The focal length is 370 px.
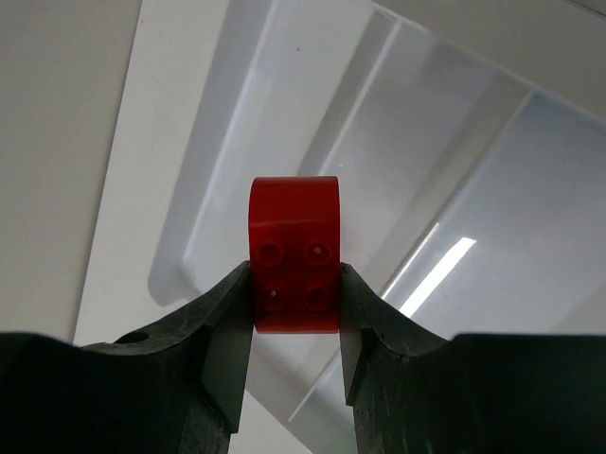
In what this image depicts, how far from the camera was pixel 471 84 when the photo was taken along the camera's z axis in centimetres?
18.6

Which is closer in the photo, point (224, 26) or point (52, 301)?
point (224, 26)

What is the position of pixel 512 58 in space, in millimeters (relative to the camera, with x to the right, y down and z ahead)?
(90, -74, 164)

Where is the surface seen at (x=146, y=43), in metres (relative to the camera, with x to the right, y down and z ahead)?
(-0.129, -0.142, 0.288)

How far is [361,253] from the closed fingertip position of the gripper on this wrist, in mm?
98

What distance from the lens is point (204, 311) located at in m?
0.09

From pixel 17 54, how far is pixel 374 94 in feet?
0.93

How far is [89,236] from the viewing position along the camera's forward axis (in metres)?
0.40

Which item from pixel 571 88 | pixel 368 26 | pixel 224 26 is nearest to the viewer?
pixel 571 88

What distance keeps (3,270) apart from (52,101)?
0.17m

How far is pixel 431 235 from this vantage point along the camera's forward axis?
215mm

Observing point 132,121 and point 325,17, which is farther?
point 132,121

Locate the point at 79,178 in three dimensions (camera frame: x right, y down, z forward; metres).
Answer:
(-0.214, -0.042, 0.339)

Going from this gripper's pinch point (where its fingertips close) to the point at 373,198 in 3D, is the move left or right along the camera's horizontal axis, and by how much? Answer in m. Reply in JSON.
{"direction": "right", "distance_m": 0.044}

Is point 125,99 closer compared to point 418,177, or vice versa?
point 418,177

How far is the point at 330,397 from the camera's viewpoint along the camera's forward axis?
0.28 meters

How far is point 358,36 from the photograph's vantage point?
0.20 meters

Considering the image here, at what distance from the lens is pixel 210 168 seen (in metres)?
0.28

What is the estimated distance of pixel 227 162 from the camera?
0.903ft

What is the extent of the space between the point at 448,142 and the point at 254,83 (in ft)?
0.43

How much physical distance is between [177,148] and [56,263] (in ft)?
0.67

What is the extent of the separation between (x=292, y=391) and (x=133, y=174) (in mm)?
233

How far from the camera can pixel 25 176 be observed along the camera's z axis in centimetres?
30.1

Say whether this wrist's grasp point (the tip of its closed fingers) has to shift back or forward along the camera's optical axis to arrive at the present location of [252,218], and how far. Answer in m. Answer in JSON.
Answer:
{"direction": "back", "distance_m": 0.021}

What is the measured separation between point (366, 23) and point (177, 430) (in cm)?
20.4

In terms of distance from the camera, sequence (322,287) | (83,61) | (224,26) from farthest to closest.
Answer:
(83,61)
(224,26)
(322,287)

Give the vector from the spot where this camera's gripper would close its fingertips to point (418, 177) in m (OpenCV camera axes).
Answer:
(0.066, -0.046, 0.061)
